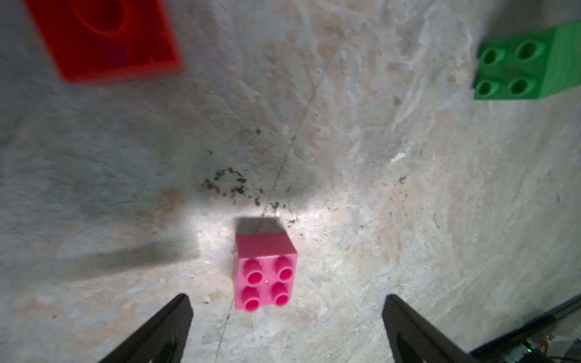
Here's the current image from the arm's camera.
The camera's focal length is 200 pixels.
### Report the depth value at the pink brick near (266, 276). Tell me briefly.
Maybe 10.9 cm.

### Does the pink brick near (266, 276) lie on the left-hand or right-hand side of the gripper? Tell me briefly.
Confirmed: left.

